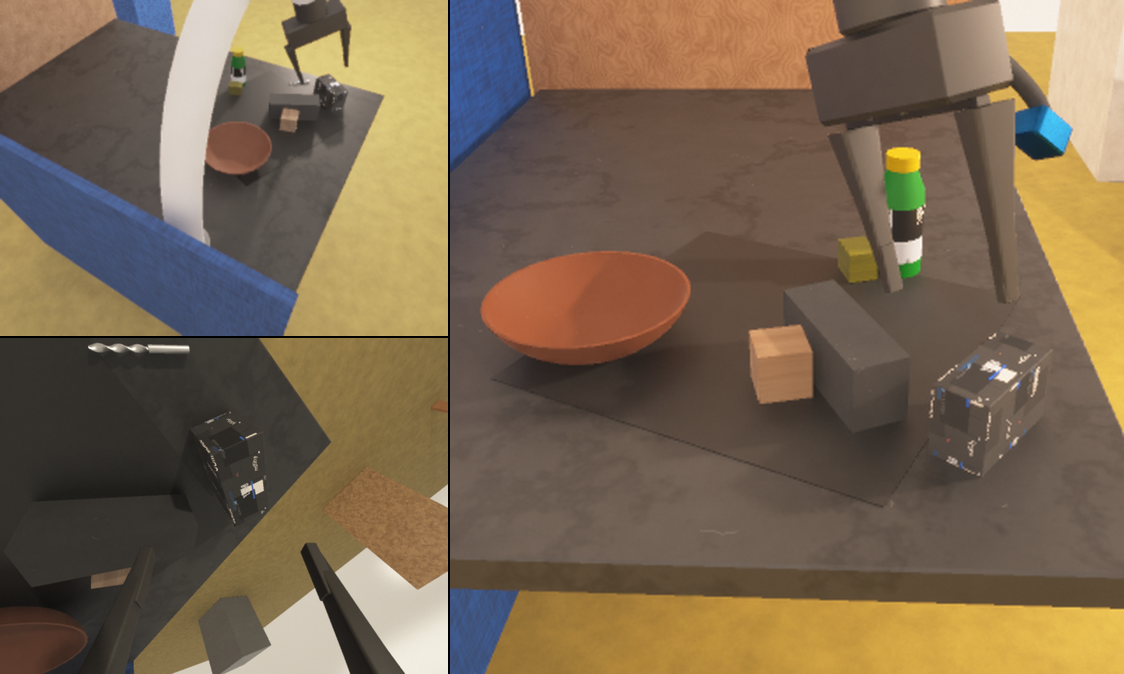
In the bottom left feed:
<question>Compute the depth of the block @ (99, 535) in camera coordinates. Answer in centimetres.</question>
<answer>It's 13.9 cm away.</answer>
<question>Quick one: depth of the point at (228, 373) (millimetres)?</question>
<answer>Close to 150 mm.</answer>
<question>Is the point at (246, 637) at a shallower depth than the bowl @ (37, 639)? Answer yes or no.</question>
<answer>no</answer>
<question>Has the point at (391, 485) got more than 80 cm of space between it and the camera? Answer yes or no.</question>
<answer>yes</answer>
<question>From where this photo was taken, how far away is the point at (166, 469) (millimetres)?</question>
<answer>It's about 180 mm away.</answer>
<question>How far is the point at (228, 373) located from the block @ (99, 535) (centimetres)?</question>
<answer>16.6 cm</answer>
